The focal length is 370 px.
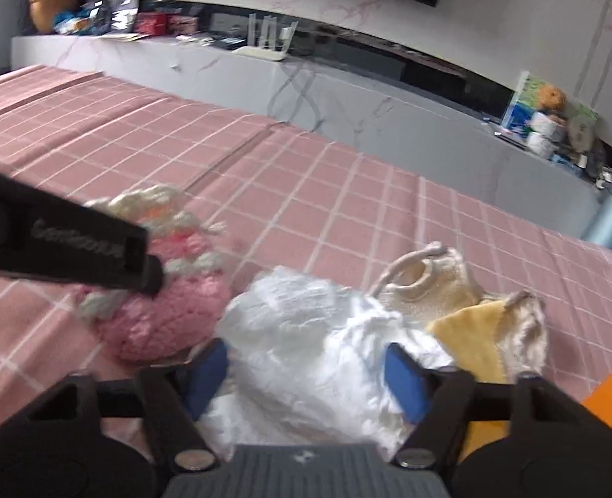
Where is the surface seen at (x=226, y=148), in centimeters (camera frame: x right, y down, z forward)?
(-8.0, -10.1, 36.7)

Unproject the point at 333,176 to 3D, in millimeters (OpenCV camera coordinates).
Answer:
(27, -72, 371)

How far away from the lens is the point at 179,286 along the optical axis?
17.1 centimetres

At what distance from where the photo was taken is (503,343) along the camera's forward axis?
0.220 meters

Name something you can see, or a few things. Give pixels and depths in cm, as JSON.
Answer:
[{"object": "crumpled white cloth", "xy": [307, 339], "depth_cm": 16.8}, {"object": "cream drawstring bag", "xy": [433, 274], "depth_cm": 23.6}, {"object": "yellow cloth", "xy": [469, 334], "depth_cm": 21.1}]

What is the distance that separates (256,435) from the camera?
0.123 metres

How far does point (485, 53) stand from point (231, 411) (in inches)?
64.55

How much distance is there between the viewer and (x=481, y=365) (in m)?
0.191

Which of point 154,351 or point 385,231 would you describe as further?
point 385,231

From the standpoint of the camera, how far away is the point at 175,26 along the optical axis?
157.1 centimetres

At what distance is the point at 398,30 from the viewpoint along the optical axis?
4.441 ft

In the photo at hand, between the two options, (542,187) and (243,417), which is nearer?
(243,417)

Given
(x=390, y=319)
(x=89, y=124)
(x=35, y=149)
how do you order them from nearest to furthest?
1. (x=390, y=319)
2. (x=35, y=149)
3. (x=89, y=124)

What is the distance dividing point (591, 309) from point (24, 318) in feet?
1.503

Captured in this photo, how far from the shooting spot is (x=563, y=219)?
4.256ft

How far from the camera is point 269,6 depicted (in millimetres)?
1437

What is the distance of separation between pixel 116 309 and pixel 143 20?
1.952m

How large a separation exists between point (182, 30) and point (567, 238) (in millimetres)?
1842
